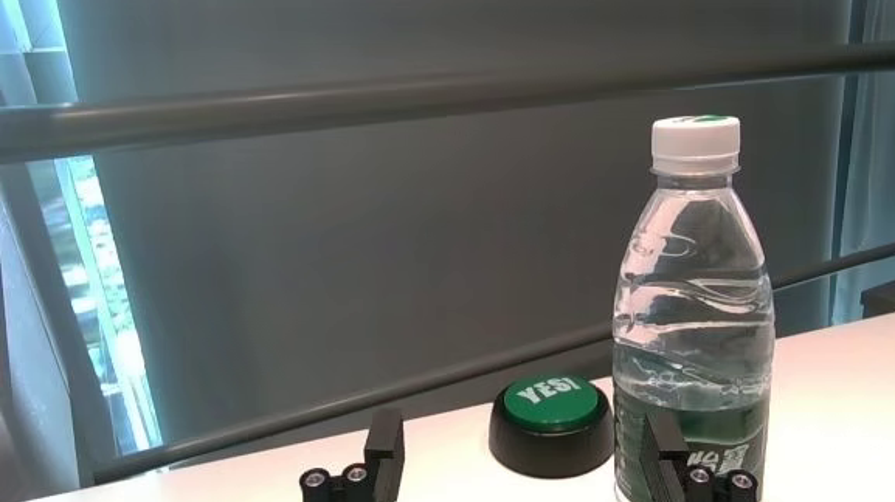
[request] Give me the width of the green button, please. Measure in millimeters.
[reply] The green button: about 60 millimeters.
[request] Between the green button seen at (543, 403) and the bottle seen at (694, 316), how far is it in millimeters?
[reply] Estimated: 198 millimeters.
